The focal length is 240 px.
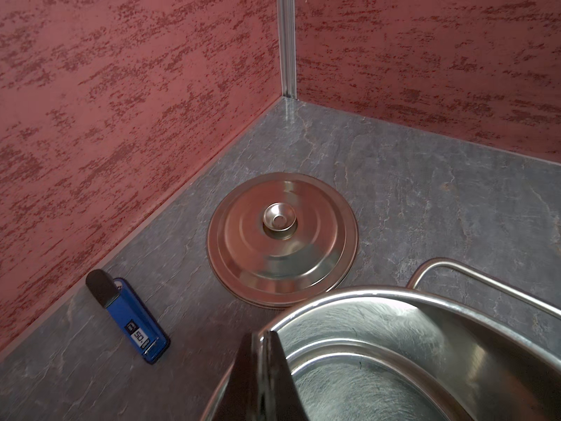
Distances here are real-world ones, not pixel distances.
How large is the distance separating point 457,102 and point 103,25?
0.686 metres

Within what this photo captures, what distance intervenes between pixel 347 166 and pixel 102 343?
1.701ft

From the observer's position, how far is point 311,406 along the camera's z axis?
27.9 cm

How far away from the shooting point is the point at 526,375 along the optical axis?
17.6 centimetres

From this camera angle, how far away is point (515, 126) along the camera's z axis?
53.5cm

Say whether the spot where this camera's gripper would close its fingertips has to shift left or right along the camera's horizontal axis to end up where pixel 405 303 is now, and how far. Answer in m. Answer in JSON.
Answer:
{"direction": "right", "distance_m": 0.103}

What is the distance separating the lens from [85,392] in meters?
0.294

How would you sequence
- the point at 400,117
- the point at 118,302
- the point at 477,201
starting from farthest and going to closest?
the point at 400,117
the point at 477,201
the point at 118,302

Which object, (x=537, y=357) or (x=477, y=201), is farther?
(x=477, y=201)

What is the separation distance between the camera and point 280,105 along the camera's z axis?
67.7 centimetres

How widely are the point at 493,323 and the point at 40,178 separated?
51.8 centimetres

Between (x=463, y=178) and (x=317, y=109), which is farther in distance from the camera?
(x=317, y=109)

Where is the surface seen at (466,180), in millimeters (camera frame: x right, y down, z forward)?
(341, -51, 467)

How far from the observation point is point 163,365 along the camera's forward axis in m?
0.310

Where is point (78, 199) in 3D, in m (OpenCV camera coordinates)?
(-0.334, -0.016, 0.362)

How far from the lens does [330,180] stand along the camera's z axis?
49.3cm

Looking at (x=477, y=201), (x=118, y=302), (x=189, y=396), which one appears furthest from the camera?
(x=477, y=201)

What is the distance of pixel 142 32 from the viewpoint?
0.354 meters

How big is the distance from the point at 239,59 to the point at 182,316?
1.729 feet

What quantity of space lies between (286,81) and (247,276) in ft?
1.944

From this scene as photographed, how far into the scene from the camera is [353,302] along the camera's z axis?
191mm

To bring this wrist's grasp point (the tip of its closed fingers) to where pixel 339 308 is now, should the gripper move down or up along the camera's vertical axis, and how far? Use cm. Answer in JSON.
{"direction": "down", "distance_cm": 2.3}

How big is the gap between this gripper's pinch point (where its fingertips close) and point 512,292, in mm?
186

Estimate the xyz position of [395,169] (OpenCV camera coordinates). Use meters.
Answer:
(0.229, -0.078, 0.498)

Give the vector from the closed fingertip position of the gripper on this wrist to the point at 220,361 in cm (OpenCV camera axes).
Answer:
(-7.3, 13.9, 21.5)

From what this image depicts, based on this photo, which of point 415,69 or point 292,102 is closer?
point 415,69

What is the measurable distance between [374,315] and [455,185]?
1.218 ft
